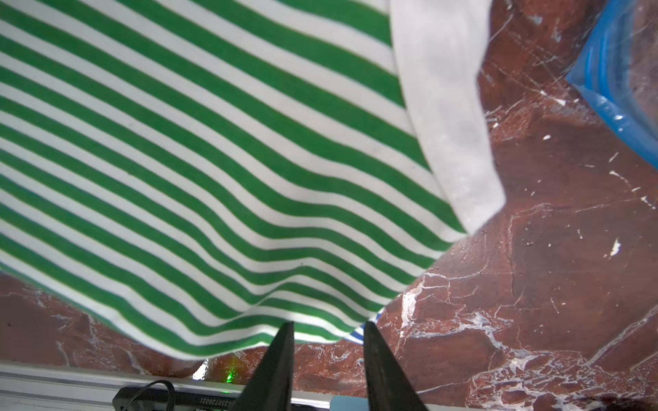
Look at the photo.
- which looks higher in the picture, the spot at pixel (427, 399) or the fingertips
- the fingertips
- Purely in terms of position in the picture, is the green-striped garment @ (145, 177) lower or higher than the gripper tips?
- higher
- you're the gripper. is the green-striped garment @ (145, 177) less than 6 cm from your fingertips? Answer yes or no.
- no
